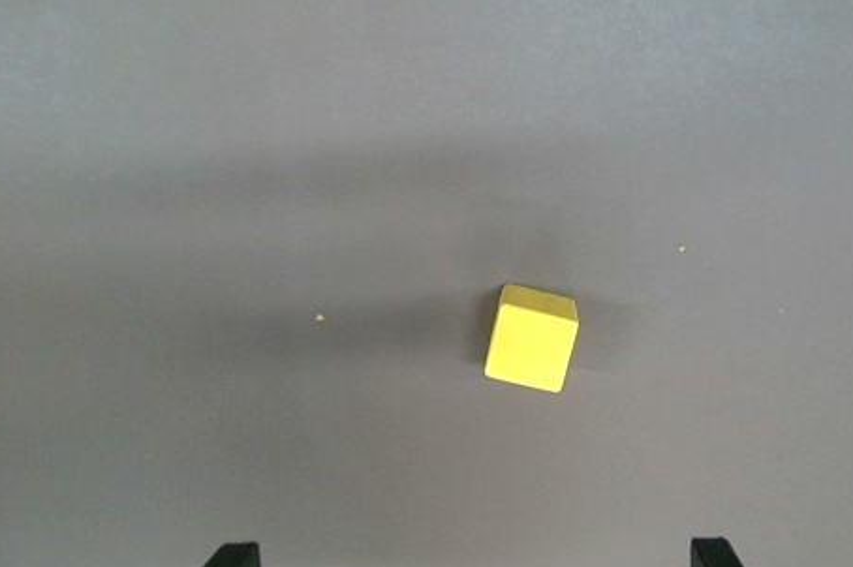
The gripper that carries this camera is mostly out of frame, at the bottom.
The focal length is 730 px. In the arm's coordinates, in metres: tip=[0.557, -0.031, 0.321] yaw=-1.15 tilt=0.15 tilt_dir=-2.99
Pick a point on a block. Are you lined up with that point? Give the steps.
Block: at (534, 331)
Going straight down, the gripper lands at: (523, 247)
Gap right in the image ≈ 0.008 m
Gap up in the image ≈ -0.044 m
Image right, in the arm's axes = (cos(yaw), sin(yaw)) = (cos(-1.15), sin(-1.15)) = (0.408, -0.913)
Image up, in the arm's axes = (-sin(yaw), cos(yaw)) = (0.913, 0.408)
Move = gap right · image right + gap up · image up = 0.008 · (0.408, -0.913) + (-0.044) · (0.913, 0.408) = (-0.037, -0.025) m
Target = tip + move = (0.557, -0.031) + (-0.037, -0.025) = (0.520, -0.056) m
Distance to move = √((-0.037)² + (-0.025)²) = 0.045 m
Lined up (within 0.02 m)? 0.045 ≥ 0.02, so no
